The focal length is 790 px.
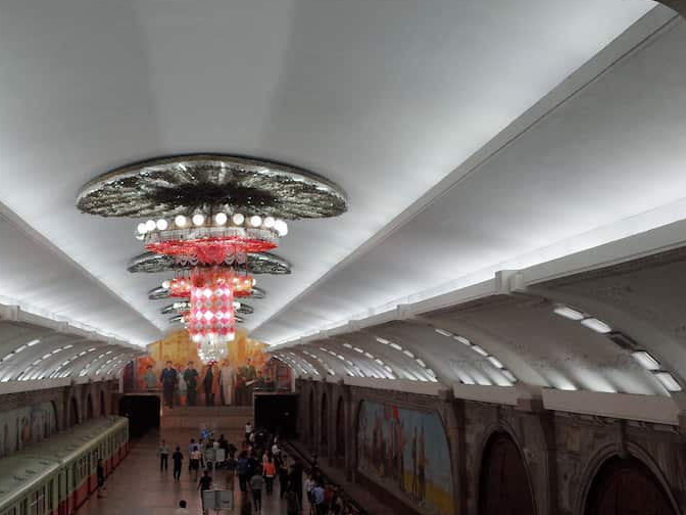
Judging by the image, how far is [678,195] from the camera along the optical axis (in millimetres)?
5820

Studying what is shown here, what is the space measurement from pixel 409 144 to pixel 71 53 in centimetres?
300

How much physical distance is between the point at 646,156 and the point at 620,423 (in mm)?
4375

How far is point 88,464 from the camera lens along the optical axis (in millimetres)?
21318

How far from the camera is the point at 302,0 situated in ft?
15.9

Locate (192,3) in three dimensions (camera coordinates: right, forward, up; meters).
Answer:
(-0.95, 4.87, 1.60)

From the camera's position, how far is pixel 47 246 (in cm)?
923

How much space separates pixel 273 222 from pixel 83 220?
267 centimetres

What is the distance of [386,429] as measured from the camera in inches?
834

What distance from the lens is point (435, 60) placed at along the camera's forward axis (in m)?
5.41

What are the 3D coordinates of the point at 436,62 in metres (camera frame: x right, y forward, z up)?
(0.60, 5.43, 1.30)

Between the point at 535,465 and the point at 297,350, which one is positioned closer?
the point at 535,465

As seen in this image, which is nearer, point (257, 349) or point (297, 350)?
point (297, 350)

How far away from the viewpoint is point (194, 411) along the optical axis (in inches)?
1635

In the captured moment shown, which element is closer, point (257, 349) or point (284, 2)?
point (284, 2)

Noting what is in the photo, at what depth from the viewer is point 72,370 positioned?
1059 inches

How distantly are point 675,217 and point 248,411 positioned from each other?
37432mm

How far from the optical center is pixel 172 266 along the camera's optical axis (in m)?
12.2

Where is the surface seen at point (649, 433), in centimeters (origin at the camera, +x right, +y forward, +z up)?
(295, 829, -172)

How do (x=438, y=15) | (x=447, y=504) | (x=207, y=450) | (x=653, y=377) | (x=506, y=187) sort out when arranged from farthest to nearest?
1. (x=207, y=450)
2. (x=447, y=504)
3. (x=653, y=377)
4. (x=506, y=187)
5. (x=438, y=15)

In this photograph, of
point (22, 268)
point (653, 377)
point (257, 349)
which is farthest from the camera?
point (257, 349)

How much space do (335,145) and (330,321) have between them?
11.7 meters

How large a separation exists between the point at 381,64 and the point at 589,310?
2.83m
